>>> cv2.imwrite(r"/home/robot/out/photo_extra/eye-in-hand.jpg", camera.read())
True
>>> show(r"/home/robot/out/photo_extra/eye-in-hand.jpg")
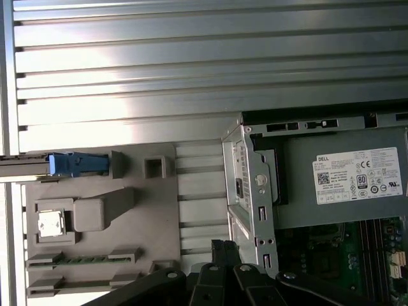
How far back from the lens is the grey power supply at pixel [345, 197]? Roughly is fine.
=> 22 cm
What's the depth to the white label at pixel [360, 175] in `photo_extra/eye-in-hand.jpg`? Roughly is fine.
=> 22 cm
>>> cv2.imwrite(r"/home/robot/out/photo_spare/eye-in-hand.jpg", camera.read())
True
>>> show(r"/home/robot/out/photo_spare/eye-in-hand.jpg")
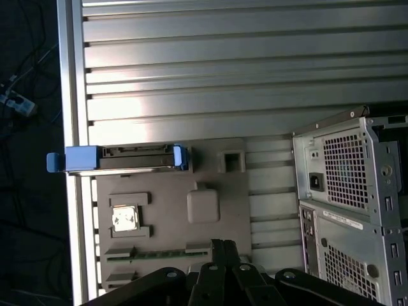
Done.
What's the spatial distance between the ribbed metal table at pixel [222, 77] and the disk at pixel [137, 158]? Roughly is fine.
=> 22 cm
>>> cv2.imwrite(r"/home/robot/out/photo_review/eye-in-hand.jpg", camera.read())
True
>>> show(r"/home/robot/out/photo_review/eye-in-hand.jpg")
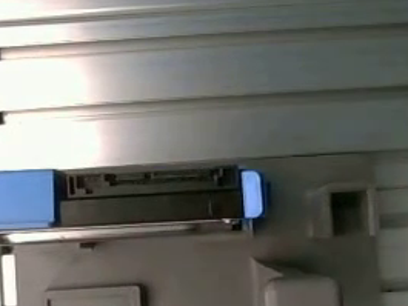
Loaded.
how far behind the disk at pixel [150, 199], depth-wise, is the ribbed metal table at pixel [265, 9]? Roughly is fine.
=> 17 cm
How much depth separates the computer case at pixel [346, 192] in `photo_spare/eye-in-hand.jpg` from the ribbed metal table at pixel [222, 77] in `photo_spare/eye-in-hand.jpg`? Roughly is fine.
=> 11 cm
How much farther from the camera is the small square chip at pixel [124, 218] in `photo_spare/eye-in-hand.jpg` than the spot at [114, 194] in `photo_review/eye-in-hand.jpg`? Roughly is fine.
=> 13 cm
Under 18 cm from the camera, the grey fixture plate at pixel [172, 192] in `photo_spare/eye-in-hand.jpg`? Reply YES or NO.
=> NO
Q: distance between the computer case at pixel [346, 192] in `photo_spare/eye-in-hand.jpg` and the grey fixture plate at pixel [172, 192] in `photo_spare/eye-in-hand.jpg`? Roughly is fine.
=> 22 cm
